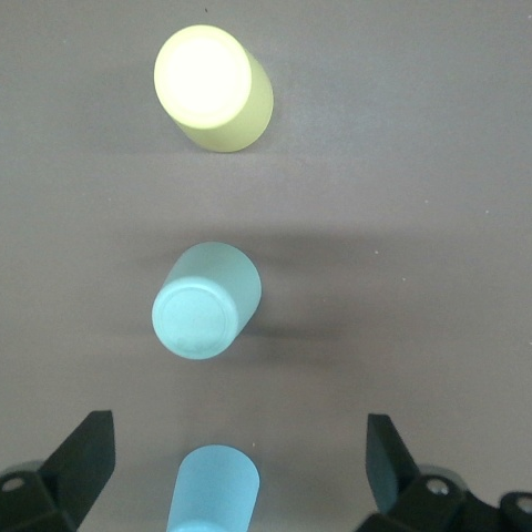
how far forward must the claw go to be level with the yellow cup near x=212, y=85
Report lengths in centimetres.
9.9 cm
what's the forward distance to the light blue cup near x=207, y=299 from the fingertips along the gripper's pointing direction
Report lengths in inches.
4.3 in
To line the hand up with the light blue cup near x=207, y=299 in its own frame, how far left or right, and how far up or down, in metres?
left: 0.029 m; up: 0.027 m
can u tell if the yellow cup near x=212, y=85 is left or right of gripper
left
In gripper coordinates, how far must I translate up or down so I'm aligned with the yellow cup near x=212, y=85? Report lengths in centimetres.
up: 15.3 cm
